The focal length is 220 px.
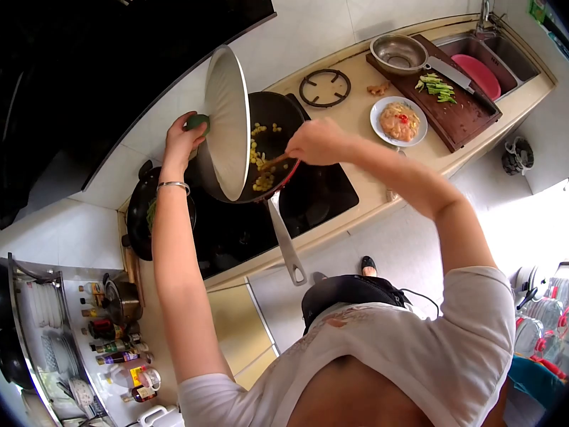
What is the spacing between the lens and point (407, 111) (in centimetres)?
51.5

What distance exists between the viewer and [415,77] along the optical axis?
49.7cm

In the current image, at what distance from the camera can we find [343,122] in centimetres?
59.2

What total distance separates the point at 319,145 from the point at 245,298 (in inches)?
44.74

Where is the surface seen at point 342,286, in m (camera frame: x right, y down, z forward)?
(0.133, 0.168, 0.469)

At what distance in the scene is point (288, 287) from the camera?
4.087 ft

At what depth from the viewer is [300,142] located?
1.077 feet

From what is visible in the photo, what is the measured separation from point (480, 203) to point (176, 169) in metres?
1.653

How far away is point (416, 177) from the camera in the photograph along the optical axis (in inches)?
10.24

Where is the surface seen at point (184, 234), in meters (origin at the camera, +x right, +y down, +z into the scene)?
(-0.151, 0.032, 0.305)

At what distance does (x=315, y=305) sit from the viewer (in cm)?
48.9

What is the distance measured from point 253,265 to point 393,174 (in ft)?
1.621

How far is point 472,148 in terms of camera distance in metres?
0.440

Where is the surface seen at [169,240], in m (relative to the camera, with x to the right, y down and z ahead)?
(-0.164, 0.040, 0.282)

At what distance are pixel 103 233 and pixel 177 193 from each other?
0.881 m

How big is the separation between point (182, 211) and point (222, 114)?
0.175 metres

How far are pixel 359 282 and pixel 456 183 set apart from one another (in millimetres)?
1081

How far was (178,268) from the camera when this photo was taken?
0.271 m
